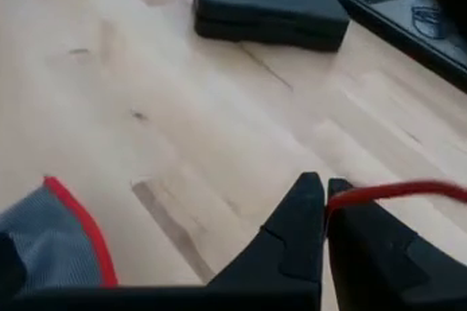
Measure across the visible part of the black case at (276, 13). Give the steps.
Real span ~ 15.8 cm
Opposite edges: (195, 1), (347, 25)
Span in pixels = sqrt((347 - 195)**2 + (25 - 1)**2) = 154 px
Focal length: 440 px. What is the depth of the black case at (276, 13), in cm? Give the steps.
Depth = focal length * real span / span in pixels = 440 * 15.8 / 154 = 45.1 cm
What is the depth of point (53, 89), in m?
0.324
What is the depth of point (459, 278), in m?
0.061
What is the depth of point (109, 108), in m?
0.324
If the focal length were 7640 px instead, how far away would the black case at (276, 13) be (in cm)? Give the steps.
Depth = focal length * real span / span in pixels = 7640 * 15.8 / 154 = 783.8 cm
